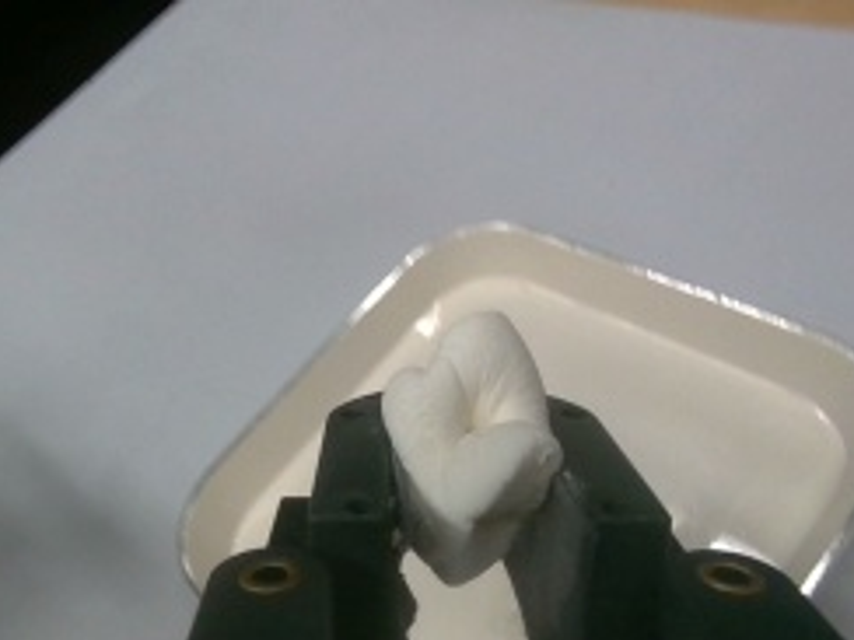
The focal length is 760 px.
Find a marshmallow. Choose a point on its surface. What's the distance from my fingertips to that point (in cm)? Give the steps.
Where the fingertips would meet: pixel (439, 478), depth ≈ 11.2 cm
Marshmallow: pixel (477, 445), depth ≈ 8.9 cm
Ahead = object depth - fingertip depth = 8.9 - 11.2 = -2.3 cm
Right of the fingertips ≈ 0.3 cm
Down from the fingertips ≈ -0.5 cm
Distance = √(ahead² + right² + down²) = √((-2.3)² + 0.3² + (-0.5)²) = 2.4 cm
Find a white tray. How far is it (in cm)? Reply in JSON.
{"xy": [743, 410], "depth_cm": 20.1}
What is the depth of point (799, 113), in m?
0.251
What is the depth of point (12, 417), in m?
0.311
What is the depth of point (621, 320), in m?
0.228
